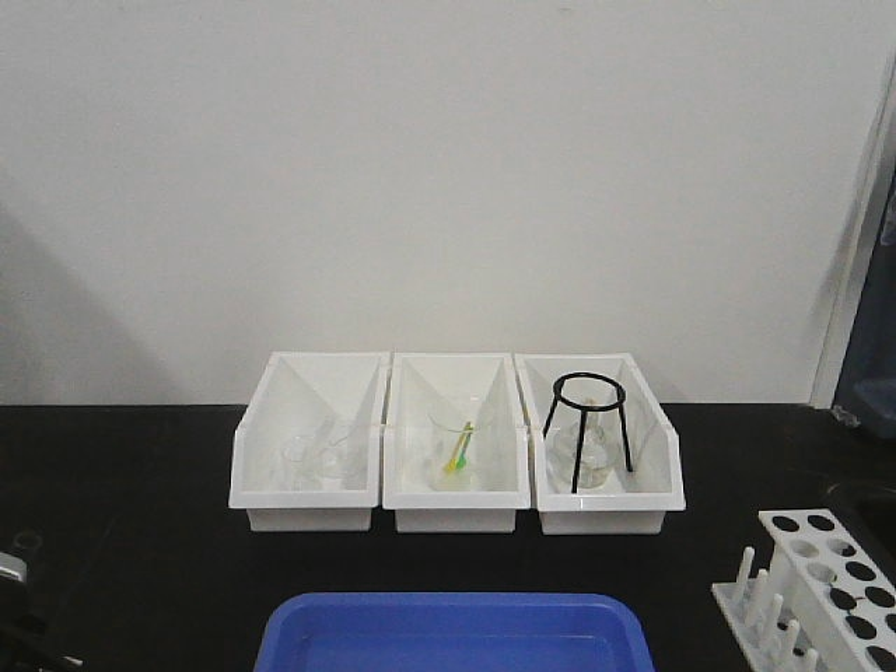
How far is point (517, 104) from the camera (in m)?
0.834
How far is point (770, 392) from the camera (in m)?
1.009
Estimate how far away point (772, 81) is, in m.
0.827
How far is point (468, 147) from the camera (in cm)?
85.6
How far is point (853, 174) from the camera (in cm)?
86.7
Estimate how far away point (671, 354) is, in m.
0.973
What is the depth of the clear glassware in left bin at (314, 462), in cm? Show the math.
Real size: about 8.4 cm
Endpoints: (280, 462), (349, 462)
Apparent size = 349 - 280 = 69 px
Focal length: about 690 px
Depth = focal length * real size / apparent size = 690 * 8.4 / 69 = 84.0 cm
